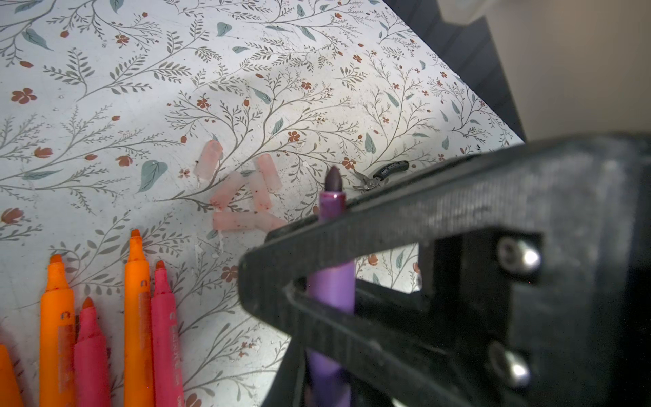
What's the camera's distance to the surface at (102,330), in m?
Approximately 0.159 m

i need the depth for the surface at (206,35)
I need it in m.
Approximately 0.295 m

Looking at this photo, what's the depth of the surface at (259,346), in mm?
Approximately 184 mm

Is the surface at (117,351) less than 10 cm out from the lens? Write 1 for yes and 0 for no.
0

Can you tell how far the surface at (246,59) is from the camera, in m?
Approximately 0.301 m

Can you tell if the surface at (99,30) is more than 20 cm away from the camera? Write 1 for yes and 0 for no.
1

